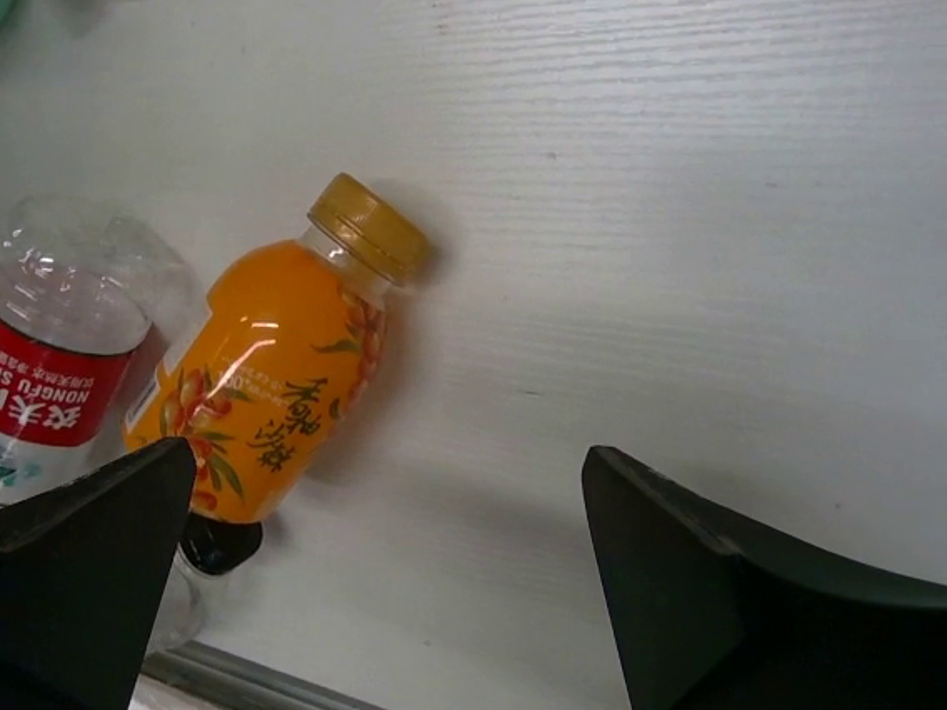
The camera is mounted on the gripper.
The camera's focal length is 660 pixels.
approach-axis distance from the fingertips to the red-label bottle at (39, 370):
0.089 meters.
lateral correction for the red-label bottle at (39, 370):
Left.
